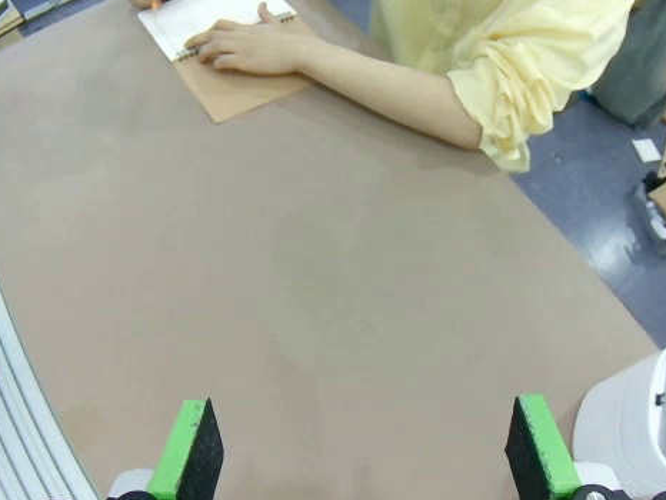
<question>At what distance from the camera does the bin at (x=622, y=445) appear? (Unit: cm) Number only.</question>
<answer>39.6</answer>
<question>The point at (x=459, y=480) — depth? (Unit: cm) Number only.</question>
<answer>45.7</answer>
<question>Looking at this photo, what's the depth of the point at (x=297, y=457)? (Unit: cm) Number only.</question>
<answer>45.5</answer>
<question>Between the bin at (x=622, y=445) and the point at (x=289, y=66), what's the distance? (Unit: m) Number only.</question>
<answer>0.583</answer>
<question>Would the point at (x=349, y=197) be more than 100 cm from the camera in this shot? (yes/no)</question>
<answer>no</answer>
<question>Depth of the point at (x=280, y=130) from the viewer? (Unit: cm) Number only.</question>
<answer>63.2</answer>
